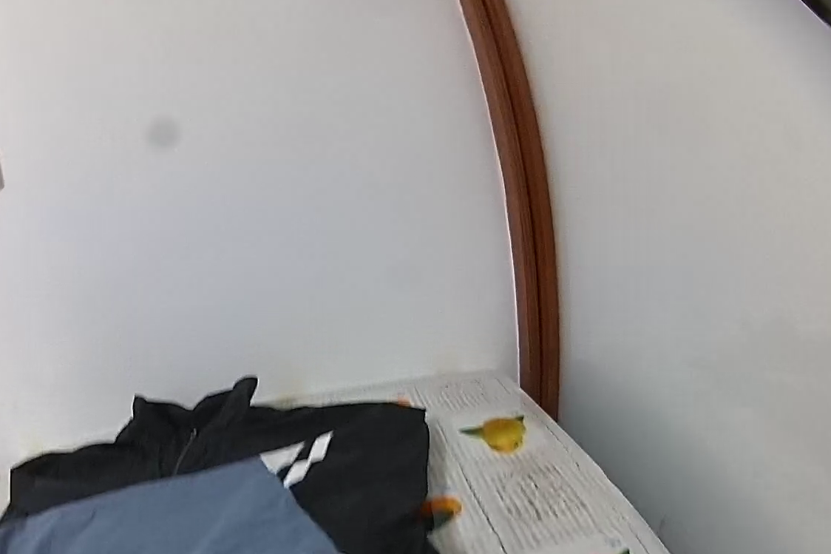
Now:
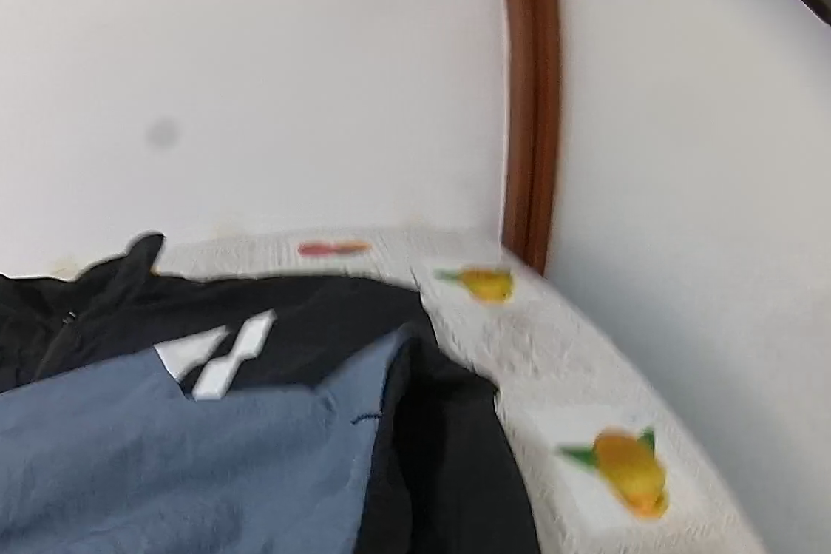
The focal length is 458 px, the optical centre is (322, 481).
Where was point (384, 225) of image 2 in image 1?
[421, 380]
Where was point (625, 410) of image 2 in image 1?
[607, 536]
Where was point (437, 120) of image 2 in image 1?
[450, 279]
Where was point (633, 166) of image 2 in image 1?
[617, 286]
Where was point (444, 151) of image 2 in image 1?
[460, 305]
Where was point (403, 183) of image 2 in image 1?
[431, 341]
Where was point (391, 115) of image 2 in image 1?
[411, 282]
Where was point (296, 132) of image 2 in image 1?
[336, 310]
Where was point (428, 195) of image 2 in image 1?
[453, 348]
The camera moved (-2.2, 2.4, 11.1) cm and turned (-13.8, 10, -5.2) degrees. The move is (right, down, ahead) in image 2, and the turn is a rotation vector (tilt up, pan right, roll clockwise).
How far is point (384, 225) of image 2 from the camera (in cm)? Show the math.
Match in image 1: (421, 380)
Lens distortion: too large to triangulate
Estimated depth ≈ 48.1 cm
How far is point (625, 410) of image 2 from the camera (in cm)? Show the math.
Match in image 1: (607, 536)
Lens distortion: too large to triangulate
Estimated depth ≈ 24.1 cm
